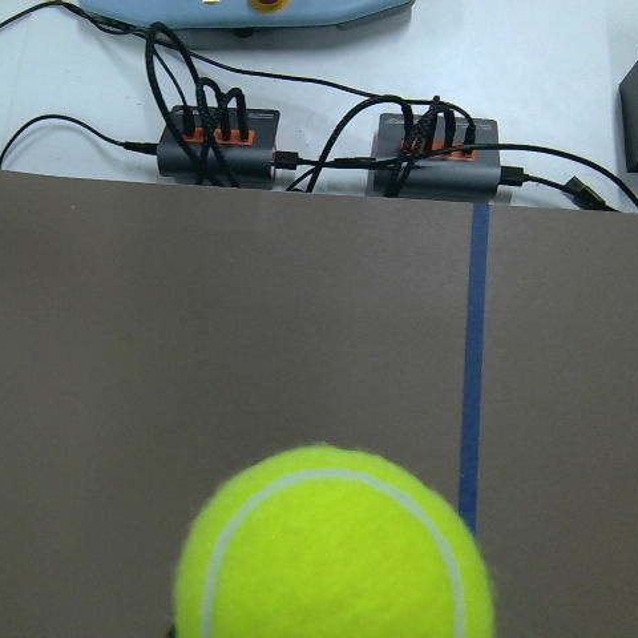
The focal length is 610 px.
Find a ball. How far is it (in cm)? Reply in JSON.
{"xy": [323, 541], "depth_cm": 12.9}
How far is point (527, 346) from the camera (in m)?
0.37
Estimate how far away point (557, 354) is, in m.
0.36
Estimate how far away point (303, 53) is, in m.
0.54
